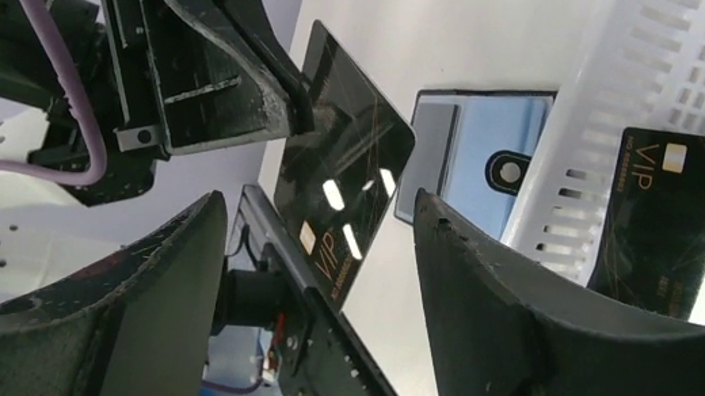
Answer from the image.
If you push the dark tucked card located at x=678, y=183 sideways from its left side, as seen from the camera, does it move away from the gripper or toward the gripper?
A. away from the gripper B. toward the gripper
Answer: A
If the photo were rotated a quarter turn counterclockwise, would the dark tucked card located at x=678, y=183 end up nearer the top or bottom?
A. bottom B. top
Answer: B
